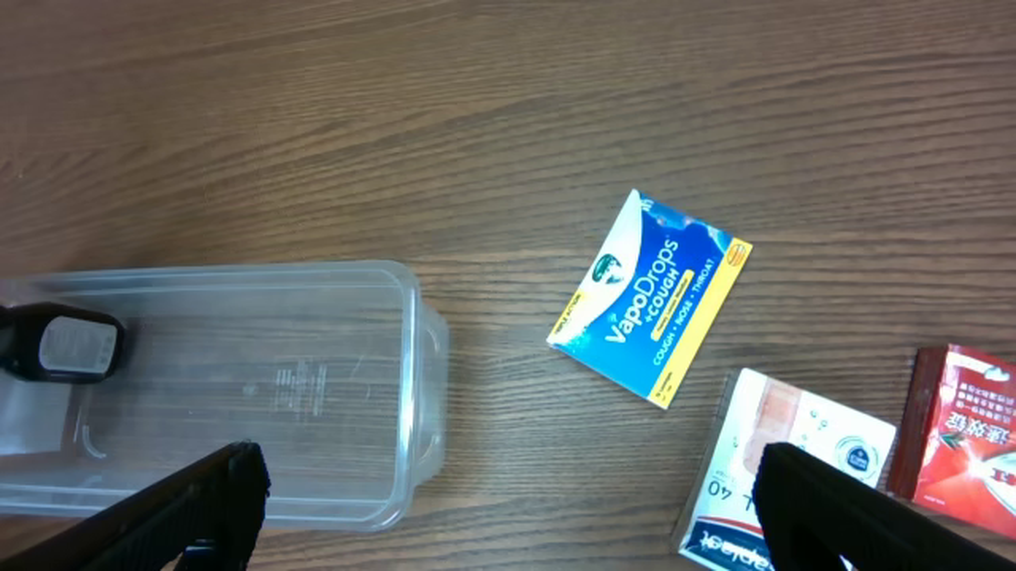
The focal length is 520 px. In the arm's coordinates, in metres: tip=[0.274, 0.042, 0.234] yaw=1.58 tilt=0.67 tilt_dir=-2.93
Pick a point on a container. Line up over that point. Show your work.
Container: pixel (288, 356)
Spot straight below the gripper: (566, 421)
Offset right in the picture ≈ -0.202 m
Offset up in the picture ≈ 0.045 m
Picture right, in the arm's axes = (cos(yaw), sin(yaw)) = (cos(1.58), sin(1.58)) = (-0.009, 1.000)
Picture up, in the arm's axes = (-sin(yaw), cos(yaw)) = (-1.000, -0.009)
Move = offset right × picture right + offset up × picture up = -0.202 × (-0.009, 1.000) + 0.045 × (-1.000, -0.009) = (-0.043, -0.202) m
Goal = tip + move = (0.274, 0.042) + (-0.043, -0.202) = (0.231, -0.160) m
Length of the move = √((-0.043)² + (-0.202)²) = 0.207 m
Already lined up (within 0.02 m)? 0.207 ≥ 0.02, so no
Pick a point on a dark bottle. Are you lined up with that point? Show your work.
Dark bottle: pixel (61, 340)
Spot straight below the gripper: (566, 421)
Offset right in the picture ≈ -0.338 m
Offset up in the picture ≈ 0.051 m
Picture right, in the arm's axes = (cos(yaw), sin(yaw)) = (cos(1.58), sin(1.58)) = (-0.009, 1.000)
Picture up, in the arm's axes = (-sin(yaw), cos(yaw)) = (-1.000, -0.009)
Move = offset right × picture right + offset up × picture up = -0.338 × (-0.009, 1.000) + 0.051 × (-1.000, -0.009) = (-0.048, -0.338) m
Goal = tip + move = (0.274, 0.042) + (-0.048, -0.338) = (0.226, -0.296) m
Length of the move = √((-0.048)² + (-0.338)²) = 0.341 m
Lined up (within 0.02 m)? 0.341 ≥ 0.02, so no
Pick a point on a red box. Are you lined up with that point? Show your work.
Red box: pixel (954, 467)
Spot straight below the gripper: (566, 421)
Offset right in the picture ≈ 0.201 m
Offset up in the picture ≈ -0.019 m
Picture right, in the arm's axes = (cos(yaw), sin(yaw)) = (cos(1.58), sin(1.58)) = (-0.009, 1.000)
Picture up, in the arm's axes = (-sin(yaw), cos(yaw)) = (-1.000, -0.009)
Move = offset right × picture right + offset up × picture up = 0.201 × (-0.009, 1.000) + (-0.019) × (-1.000, -0.009) = (0.017, 0.201) m
Goal = tip + move = (0.274, 0.042) + (0.017, 0.201) = (0.291, 0.243) m
Length of the move = √(0.017² + 0.201²) = 0.202 m
Lined up (within 0.02 m)? 0.202 ≥ 0.02, so no
